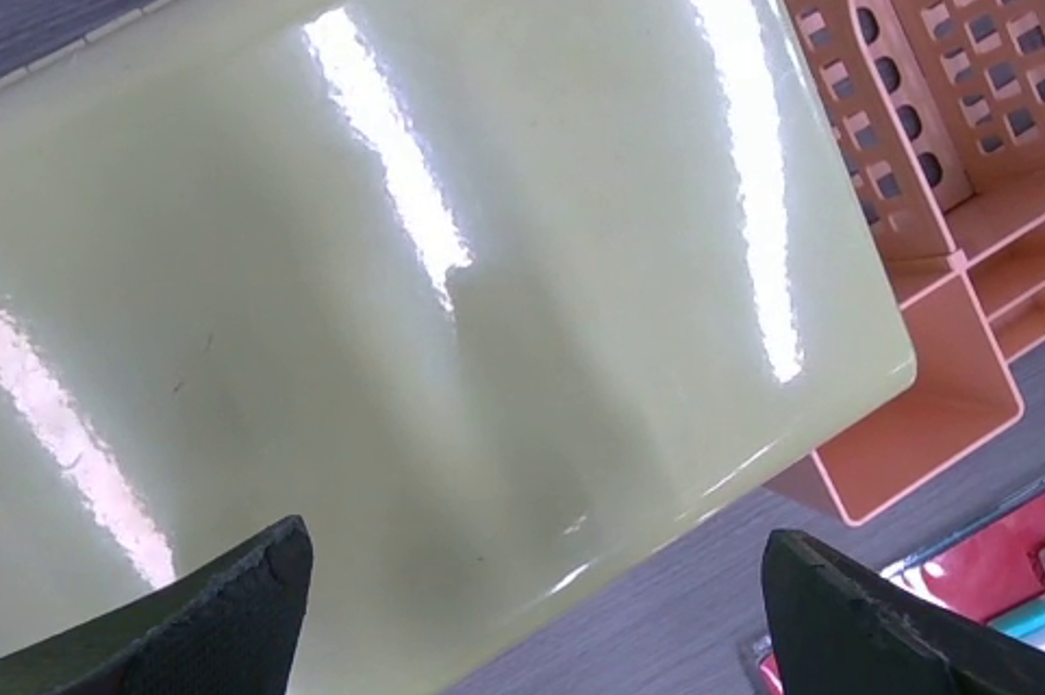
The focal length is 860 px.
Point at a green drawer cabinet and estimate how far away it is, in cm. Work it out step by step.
Pixel: (411, 274)
Edges: (146, 12), (492, 654)
Size in pixels = sqrt((492 - 146)**2 + (654 - 12)**2) = 729 px
Real size ~ 14.1 cm
Distance from the camera = focal length * real size / size in pixels = 860 * 14.1 / 729 = 16.6 cm
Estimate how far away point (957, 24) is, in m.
0.353
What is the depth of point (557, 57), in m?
0.165
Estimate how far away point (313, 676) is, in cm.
17.8
